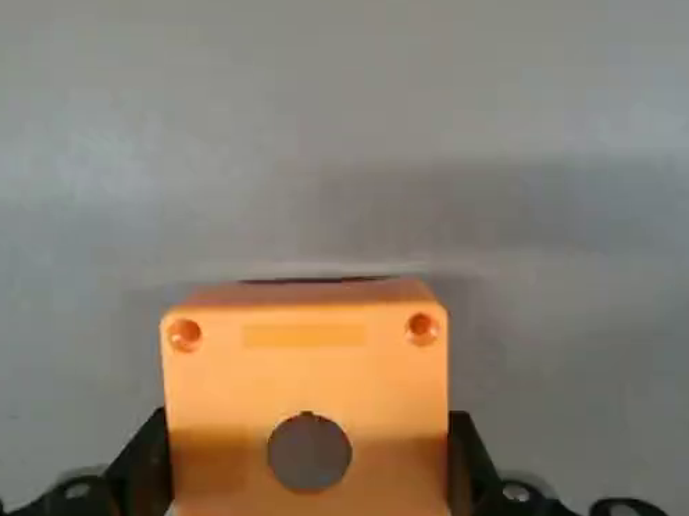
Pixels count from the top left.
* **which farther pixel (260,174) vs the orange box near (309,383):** Pixel (260,174)
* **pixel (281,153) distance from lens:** 17.8 cm
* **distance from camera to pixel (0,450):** 19.4 cm
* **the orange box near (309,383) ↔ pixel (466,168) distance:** 9.0 cm
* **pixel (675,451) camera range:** 18.8 cm
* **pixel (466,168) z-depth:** 17.7 cm
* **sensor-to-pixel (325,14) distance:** 17.2 cm
